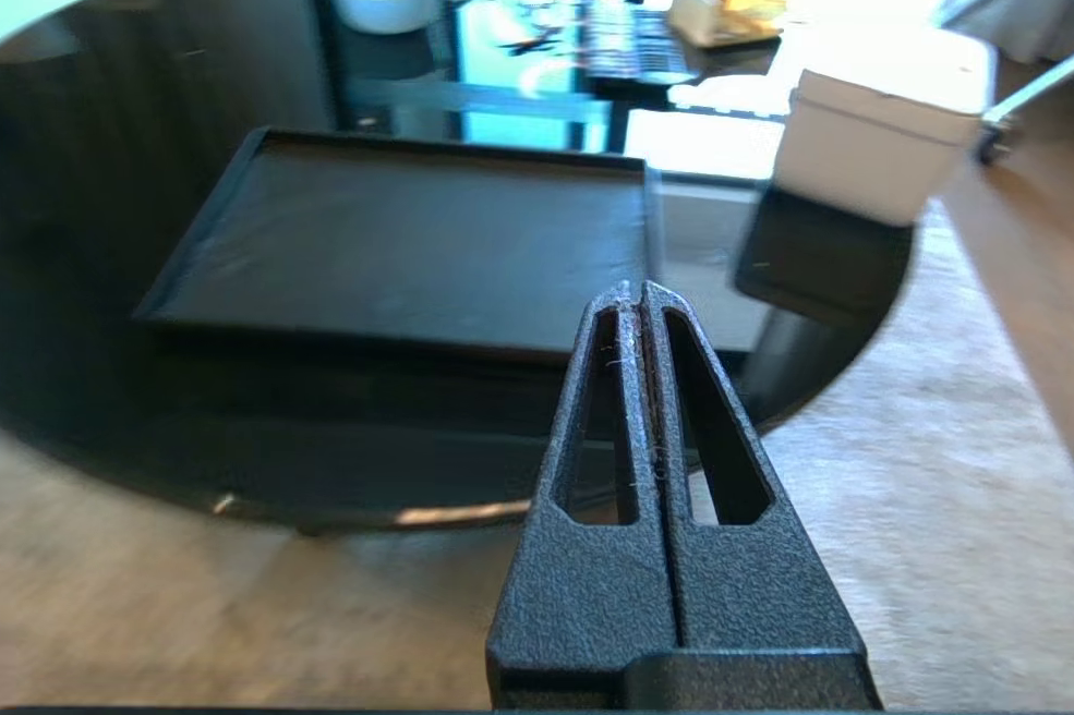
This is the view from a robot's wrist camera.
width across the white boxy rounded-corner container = 6 inches.
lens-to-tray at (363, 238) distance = 22 inches.
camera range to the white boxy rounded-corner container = 22 inches.
